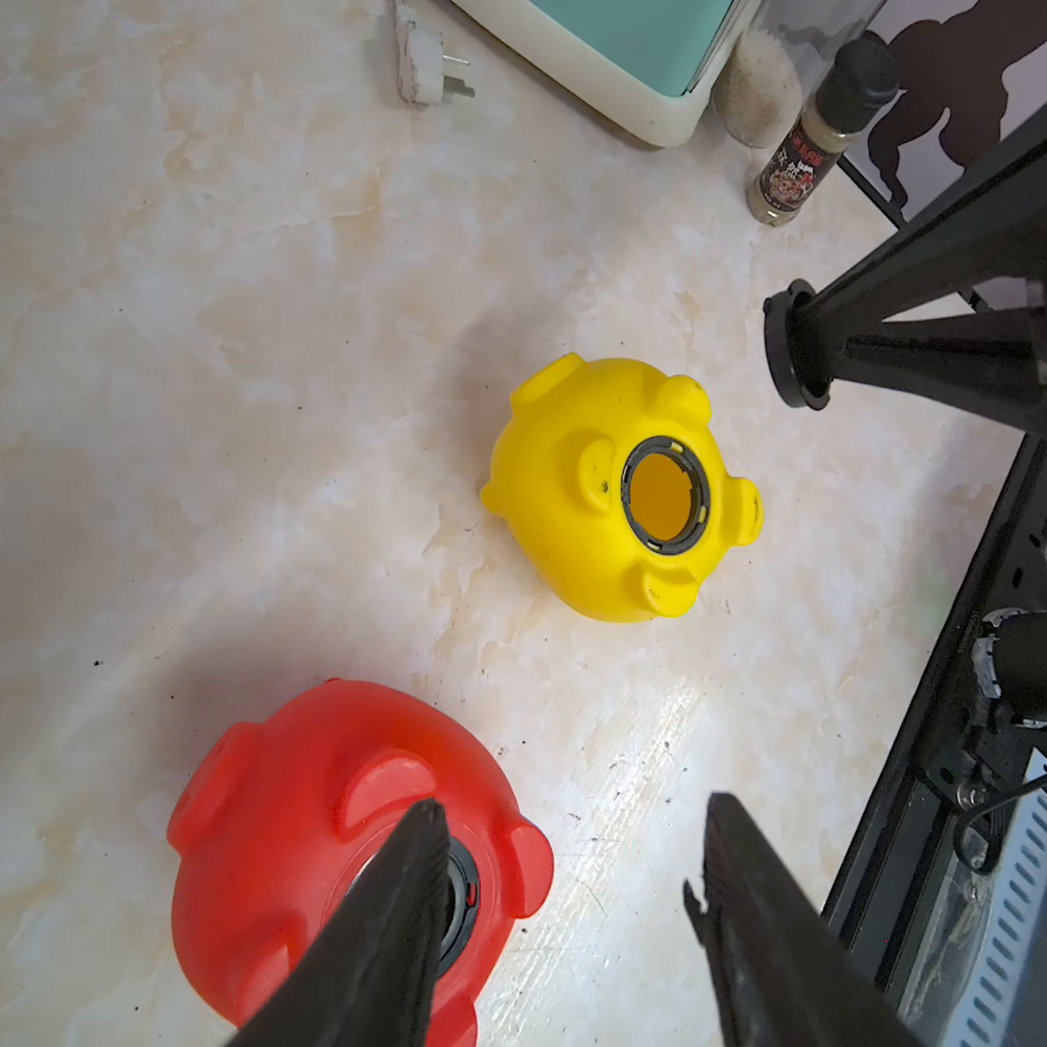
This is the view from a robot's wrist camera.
A caption banner slides in from one edge of the photo. From which edge, top or bottom, must it come to cover the yellow piggy bank before the spice bottle at (861, 81)? Bottom
If you crop this photo from the top edge downward, is the yellow piggy bank the last of the two to be cut away, compared with the spice bottle at (861, 81)? Yes
In normalised coordinates running from -1 at the right edge to +1 at the left edge, is the spice bottle at (861, 81)'s horizontal coordinate negative or positive? Negative
If columns are counted from the image's left edge, is the yellow piggy bank's column number minus the spice bottle at (861, 81)'s positive or negative? Negative
